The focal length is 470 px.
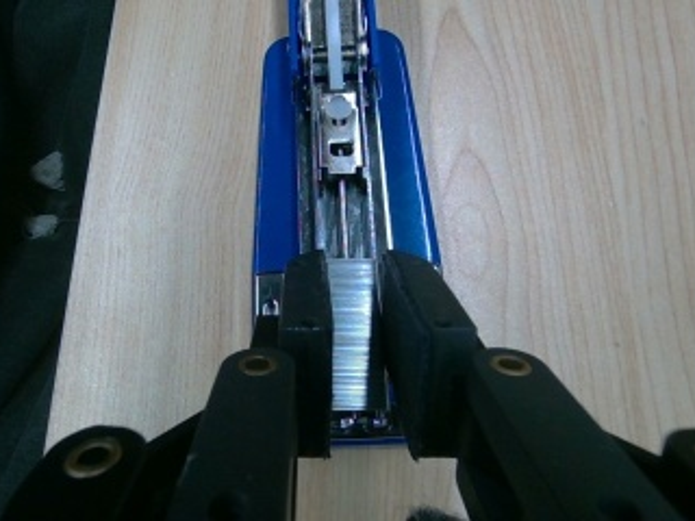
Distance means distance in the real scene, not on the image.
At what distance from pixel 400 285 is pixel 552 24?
13.9 centimetres

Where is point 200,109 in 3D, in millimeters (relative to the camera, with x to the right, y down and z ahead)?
(-53, -54, 166)

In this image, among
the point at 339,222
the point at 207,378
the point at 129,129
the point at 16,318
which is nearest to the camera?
the point at 339,222

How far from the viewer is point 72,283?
150 mm

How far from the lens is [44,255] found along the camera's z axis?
0.750 ft

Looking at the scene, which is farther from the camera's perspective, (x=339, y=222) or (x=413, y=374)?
(x=339, y=222)

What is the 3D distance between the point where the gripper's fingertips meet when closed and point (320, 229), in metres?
0.020

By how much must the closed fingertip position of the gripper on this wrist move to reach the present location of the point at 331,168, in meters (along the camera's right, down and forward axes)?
(-0.005, -0.031, 0.014)

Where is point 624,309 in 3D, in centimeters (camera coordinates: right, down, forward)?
(8.3, 1.5, 14.8)

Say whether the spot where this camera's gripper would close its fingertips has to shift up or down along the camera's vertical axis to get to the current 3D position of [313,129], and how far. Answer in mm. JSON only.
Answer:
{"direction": "up", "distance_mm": 43}

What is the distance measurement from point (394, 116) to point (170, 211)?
0.265ft

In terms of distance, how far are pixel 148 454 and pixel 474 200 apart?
0.419 feet

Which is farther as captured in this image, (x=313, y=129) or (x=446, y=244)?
(x=446, y=244)

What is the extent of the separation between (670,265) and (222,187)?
0.144 meters

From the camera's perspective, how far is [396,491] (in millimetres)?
135

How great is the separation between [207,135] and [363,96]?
0.202 ft

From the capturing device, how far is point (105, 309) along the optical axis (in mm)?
148

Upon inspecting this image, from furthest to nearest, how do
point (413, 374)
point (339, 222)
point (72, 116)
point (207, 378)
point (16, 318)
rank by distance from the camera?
point (72, 116) → point (16, 318) → point (207, 378) → point (339, 222) → point (413, 374)

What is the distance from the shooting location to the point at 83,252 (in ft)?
0.502

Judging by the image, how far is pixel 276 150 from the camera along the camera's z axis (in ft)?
0.493

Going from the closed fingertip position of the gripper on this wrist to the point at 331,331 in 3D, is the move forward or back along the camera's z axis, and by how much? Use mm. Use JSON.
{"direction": "back", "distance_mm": 37}

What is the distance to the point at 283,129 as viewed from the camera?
0.497ft

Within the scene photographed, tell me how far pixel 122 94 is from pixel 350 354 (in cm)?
13.8

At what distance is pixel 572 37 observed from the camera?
172mm

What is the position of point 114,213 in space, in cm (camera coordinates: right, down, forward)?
(-8.0, -1.6, 15.7)

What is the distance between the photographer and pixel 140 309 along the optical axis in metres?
0.148

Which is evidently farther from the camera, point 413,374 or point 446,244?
point 446,244
